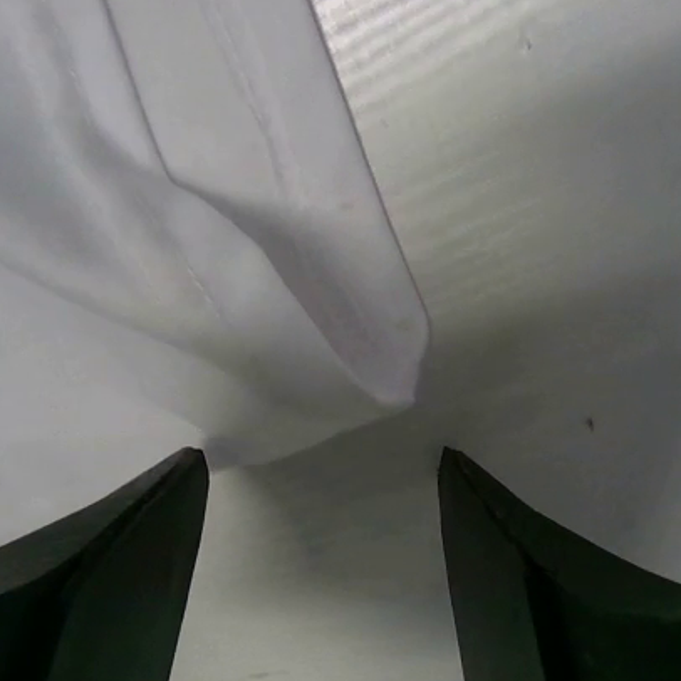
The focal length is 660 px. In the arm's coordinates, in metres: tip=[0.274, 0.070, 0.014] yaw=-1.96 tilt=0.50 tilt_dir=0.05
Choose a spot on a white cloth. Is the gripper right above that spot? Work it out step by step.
White cloth: pixel (104, 242)
Spot straight below the gripper: (326, 457)
Offset right in the image ≈ -0.049 m
Offset up in the image ≈ 0.048 m
Image right, in the arm's axes = (cos(yaw), sin(yaw)) = (cos(-1.96), sin(-1.96)) = (-0.379, -0.925)
Image up, in the arm's axes = (-sin(yaw), cos(yaw)) = (0.925, -0.379)
Move = offset right * image right + offset up * image up = -0.049 * (-0.379, -0.925) + 0.048 * (0.925, -0.379) = (0.063, 0.027) m
Goal = tip + move = (0.274, 0.070) + (0.063, 0.027) = (0.337, 0.097) m
Length of the move = sqrt(0.063^2 + 0.027^2) = 0.069 m
Lined up (within 0.02 m)? 0.069 >= 0.02, so no
